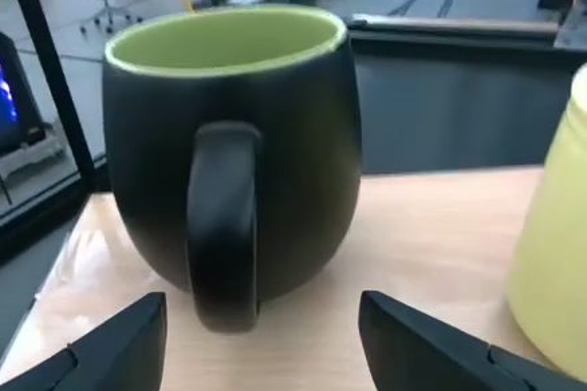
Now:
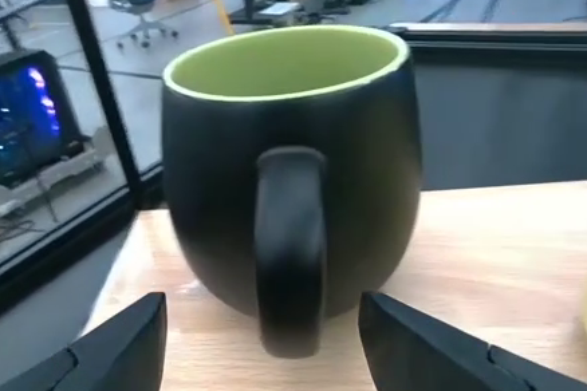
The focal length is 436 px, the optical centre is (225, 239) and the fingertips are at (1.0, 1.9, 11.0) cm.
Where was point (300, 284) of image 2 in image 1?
[233, 260]
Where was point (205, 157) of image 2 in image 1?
[144, 133]
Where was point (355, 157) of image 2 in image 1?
[290, 133]
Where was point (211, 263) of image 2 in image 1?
[153, 241]
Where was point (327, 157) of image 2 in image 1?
[263, 133]
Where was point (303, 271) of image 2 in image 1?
[235, 247]
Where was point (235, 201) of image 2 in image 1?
[173, 178]
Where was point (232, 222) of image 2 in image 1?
[171, 199]
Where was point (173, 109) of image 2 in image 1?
[112, 84]
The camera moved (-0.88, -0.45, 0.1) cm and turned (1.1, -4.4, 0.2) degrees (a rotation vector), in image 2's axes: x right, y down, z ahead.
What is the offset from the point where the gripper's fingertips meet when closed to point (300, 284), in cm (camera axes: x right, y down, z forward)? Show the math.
Match in image 1: (233, 260)
Lens distortion: small
Corrected for the turn = (233, 260) rotated by (-1.1, 4.4, -0.2) degrees = (267, 268)
Shift in x = 267 − 300 = -33 px
Pixels from centre = 267 − 225 = 42 px
Depth = (focal length × move right − pixels from centre × move ahead) ÷ shift = (436 × (-0.88) − 42 × 0.1) ÷ (-33) = (-383.68 − 4.2) ÷ (-33) = -387.88 ÷ (-33) = 11.8 cm
Right of the camera = (x − centre x) × depth ÷ focal length = (300 − 225) × 11.8 ÷ 436 = 2.0 cm
Down from the camera = (y − centre y) × depth ÷ focal length = (284 − 239) × 11.8 ÷ 436 = 1.2 cm
Offset = (right, down, depth) − fingertips = (2.0, 1.2, 11.8) − (1.0, 1.9, 11.0) = (1.0, -0.7, 0.8) cm
Would the fingertips close on that exact spot? maybe
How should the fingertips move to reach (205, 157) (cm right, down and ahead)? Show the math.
Match in image 1: (144, 133)
Lens distortion: small
Corrected for the turn = (144, 133) rotated by (-1.1, 4.4, -0.2) degrees = (178, 143)
Shift in x = 178 − 205 = -27 px
Pixels from centre = 178 − 225 = -47 px
Depth = (focal length × move right − pixels from centre × move ahead) ÷ shift = (436 × (-0.88) − (-47) × 0.1) ÷ (-27) = (-383.68 − (-4.7)) ÷ (-27) = -378.98 ÷ (-27) = 14.0 cm
Right of the camera = (x − centre x) × depth ÷ focal length = (205 − 225) × 14.0 ÷ 436 = -0.6 cm
Down from the camera = (y − centre y) × depth ÷ focal length = (157 − 239) × 14.0 ÷ 436 = -2.6 cm
Offset = (right, down, depth) − fingertips = (-0.6, -2.6, 14.0) − (1.0, 1.9, 11.0) = (-1.6, -4.5, 3.0) cm
Would the fingertips close on that exact spot? no
